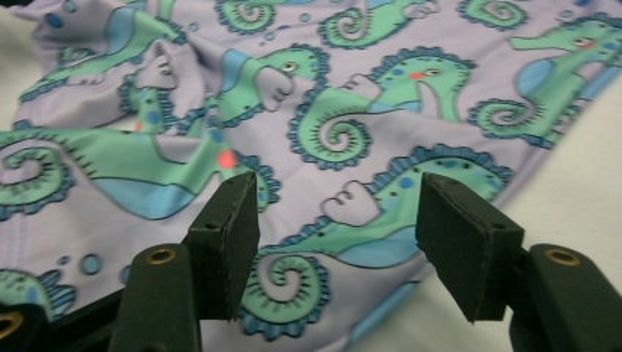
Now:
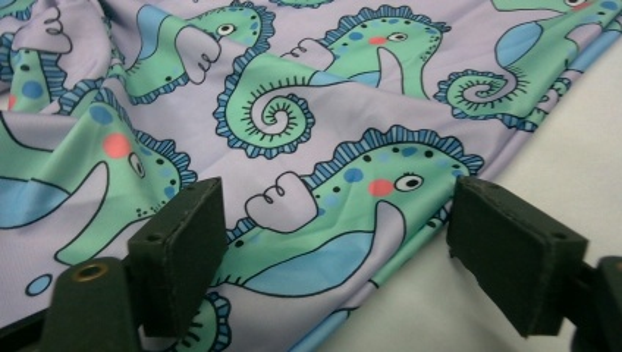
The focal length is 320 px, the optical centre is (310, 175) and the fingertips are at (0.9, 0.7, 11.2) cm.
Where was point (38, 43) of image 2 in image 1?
[156, 82]
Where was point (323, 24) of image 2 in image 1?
[369, 62]
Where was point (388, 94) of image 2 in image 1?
[430, 119]
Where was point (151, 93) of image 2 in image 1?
[234, 118]
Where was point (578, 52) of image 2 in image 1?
[585, 84]
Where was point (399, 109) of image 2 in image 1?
[440, 131]
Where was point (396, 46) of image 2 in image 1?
[432, 80]
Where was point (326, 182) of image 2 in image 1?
[384, 188]
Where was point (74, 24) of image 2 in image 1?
[178, 66]
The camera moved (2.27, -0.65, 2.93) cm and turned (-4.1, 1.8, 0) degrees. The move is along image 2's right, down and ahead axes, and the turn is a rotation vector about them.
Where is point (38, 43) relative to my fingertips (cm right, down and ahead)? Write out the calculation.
Match in image 1: (156, 82)
Lens distortion: small
With the camera's turn undone = (156, 82) rotated by (4.1, -1.8, 0) degrees = (139, 55)
Disparity in x = 139 - 38 = 101 px
Pixels from centre = 139 - 310 = -171 px
Depth = (focal length × move right - pixels from centre × move ahead) / disparity = (320 × 2.27 - (-171) × 2.93) / 101 = (726.4 - (-501.03)) / 101 = 1227.43 / 101 = 12.2 cm
Right of the camera = (x - centre x) × depth / focal length = (38 - 310) × 12.2 / 320 = -10.4 cm
Down from the camera = (y - centre y) × depth / focal length = (43 - 175) × 12.2 / 320 = -5.0 cm
From the fingertips = (right, down, depth) - fingertips = (-10.4, -5.0, 12.2) - (0.9, 0.7, 11.2) = (-11.3, -5.7, 1.0) cm
Is that point where the fingertips would close? no
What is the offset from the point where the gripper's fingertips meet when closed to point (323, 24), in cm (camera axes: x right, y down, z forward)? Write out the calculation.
Match in image 1: (369, 62)
Lens distortion: small
With the camera's turn undone = (369, 62) rotated by (4.1, -1.8, 0) degrees = (360, 36)
Disparity in x = 360 - 323 = 37 px
Pixels from centre = 360 - 310 = 50 px
Depth = (focal length × move right - pixels from centre × move ahead) / disparity = (320 × 2.27 - 50 × 2.93) / 37 = (726.4 - 146.5) / 37 = 579.9 / 37 = 15.7 cm
Right of the camera = (x - centre x) × depth / focal length = (323 - 310) × 15.7 / 320 = 0.6 cm
Down from the camera = (y - centre y) × depth / focal length = (24 - 175) × 15.7 / 320 = -7.4 cm
From the fingertips = (right, down, depth) - fingertips = (0.6, -7.4, 15.7) - (0.9, 0.7, 11.2) = (-0.3, -8.1, 4.5) cm
Is that point where the fingertips would close? no
